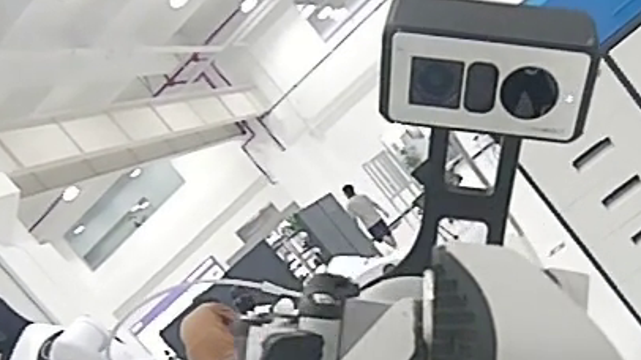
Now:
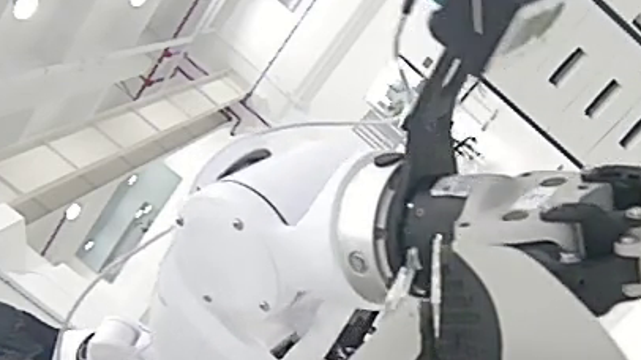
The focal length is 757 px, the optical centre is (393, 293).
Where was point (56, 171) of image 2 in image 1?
[61, 151]
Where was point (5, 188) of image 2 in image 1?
[7, 158]
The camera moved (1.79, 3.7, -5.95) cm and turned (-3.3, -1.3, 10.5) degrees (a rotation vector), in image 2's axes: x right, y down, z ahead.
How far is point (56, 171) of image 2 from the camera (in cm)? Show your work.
Same point in image 1: (61, 151)
Lens distortion: too large to triangulate
Depth by eye ≈ 602.5 cm
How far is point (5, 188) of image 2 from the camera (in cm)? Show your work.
Same point in image 1: (7, 158)
Lens distortion: too large to triangulate
Depth by eye ≈ 572.9 cm
